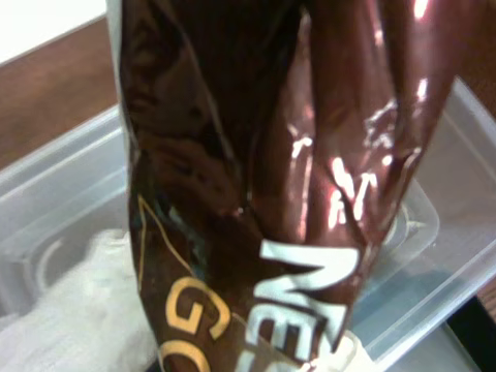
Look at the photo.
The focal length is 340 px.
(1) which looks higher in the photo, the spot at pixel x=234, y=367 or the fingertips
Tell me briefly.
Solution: The fingertips are higher in the photo.
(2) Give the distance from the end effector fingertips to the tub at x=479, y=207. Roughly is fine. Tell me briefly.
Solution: It's 311 millimeters.
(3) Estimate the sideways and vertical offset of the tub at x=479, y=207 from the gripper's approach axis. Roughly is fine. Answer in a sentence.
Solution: It's 234 millimeters right and 71 millimeters down in the gripper's frame.
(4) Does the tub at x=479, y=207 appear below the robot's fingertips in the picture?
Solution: No.
